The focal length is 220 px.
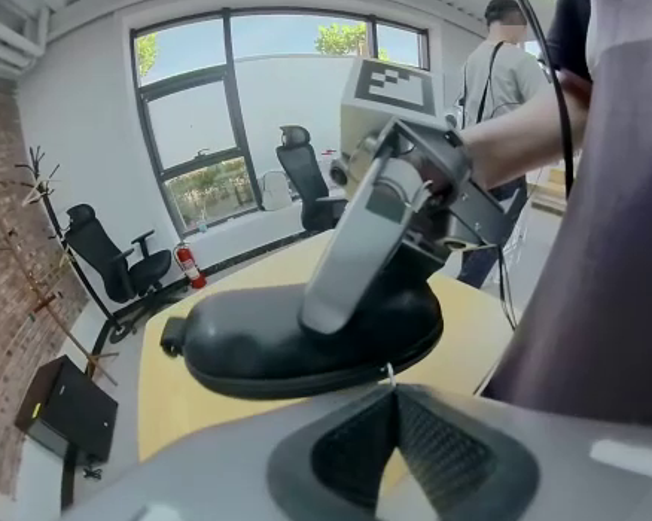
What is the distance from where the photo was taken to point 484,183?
15.8 cm

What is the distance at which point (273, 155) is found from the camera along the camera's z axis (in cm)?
239.5

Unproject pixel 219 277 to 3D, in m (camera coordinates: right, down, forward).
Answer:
(-1.082, 0.163, 2.286)

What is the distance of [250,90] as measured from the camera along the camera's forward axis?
204.9cm

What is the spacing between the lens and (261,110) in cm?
217.2

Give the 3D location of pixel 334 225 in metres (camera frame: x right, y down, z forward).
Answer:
(0.054, -0.252, 1.623)

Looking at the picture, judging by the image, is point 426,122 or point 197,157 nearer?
point 426,122

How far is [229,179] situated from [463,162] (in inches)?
103.09

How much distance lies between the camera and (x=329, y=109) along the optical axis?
2395 millimetres

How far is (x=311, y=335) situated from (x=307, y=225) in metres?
1.67

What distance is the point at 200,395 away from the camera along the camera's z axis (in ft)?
1.02

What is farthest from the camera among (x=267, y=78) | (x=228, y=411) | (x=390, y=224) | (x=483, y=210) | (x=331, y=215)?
(x=267, y=78)

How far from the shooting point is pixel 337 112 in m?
2.43

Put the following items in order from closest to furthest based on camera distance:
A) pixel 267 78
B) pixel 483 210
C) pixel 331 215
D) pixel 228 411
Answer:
pixel 483 210
pixel 228 411
pixel 331 215
pixel 267 78

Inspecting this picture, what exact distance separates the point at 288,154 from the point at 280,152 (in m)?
0.08

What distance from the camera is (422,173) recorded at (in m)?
0.13

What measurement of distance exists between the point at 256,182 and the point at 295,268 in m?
2.16

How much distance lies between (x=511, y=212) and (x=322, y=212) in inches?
59.94

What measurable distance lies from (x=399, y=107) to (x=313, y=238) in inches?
23.72

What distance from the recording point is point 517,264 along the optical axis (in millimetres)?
1600

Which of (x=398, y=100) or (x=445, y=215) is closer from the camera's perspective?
(x=398, y=100)

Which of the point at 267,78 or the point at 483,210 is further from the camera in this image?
the point at 267,78

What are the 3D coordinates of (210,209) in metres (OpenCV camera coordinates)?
(-1.248, -0.545, 2.397)
